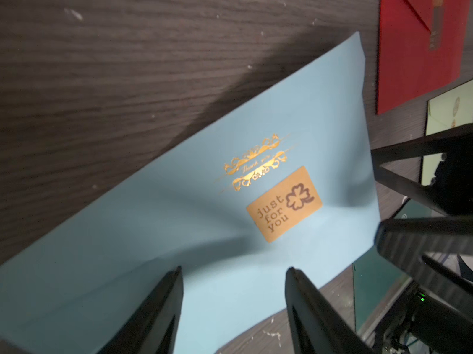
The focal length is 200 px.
Does the end effector need a leftward or rightward shift to align with the light blue envelope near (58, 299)? Answer in JSON. Answer: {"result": "left"}
